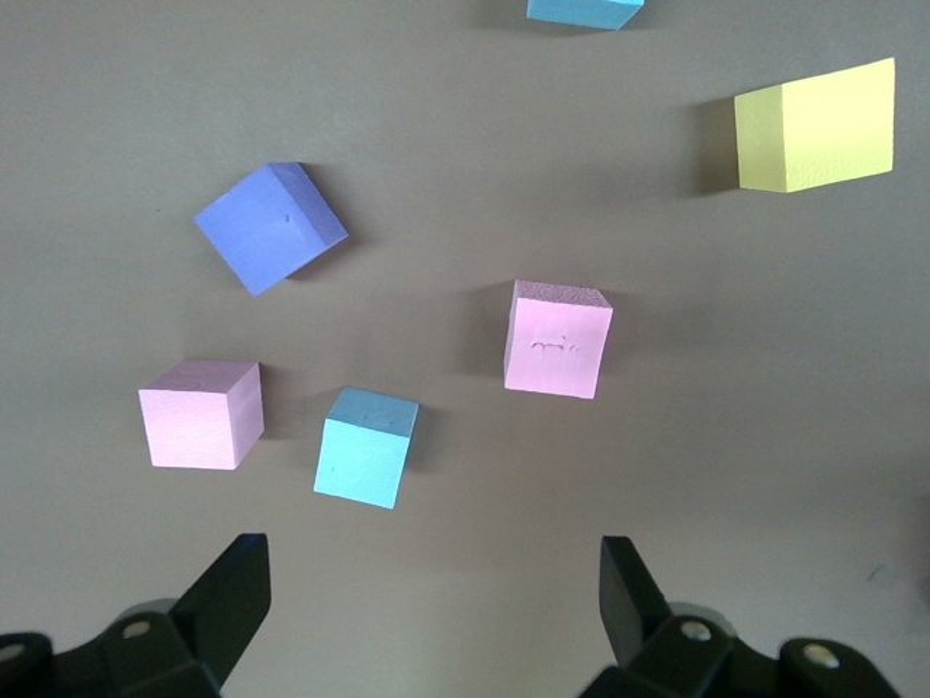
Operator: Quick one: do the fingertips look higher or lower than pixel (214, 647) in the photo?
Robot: Higher
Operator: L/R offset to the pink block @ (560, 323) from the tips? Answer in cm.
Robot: 6.8 cm right
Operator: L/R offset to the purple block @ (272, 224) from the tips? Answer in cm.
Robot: 11.1 cm left
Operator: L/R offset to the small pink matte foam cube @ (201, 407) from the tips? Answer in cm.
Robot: 17.3 cm left
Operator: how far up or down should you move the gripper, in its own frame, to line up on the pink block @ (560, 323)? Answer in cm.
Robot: 6.5 cm up
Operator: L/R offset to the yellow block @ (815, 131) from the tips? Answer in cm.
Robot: 20.7 cm right
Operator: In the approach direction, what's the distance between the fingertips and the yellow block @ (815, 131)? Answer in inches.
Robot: About 6.7 in
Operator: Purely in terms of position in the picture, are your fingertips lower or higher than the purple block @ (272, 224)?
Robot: Lower
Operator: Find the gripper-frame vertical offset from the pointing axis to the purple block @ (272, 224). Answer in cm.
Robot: 12.6 cm up
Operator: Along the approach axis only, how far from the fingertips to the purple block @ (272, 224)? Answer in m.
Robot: About 0.191 m
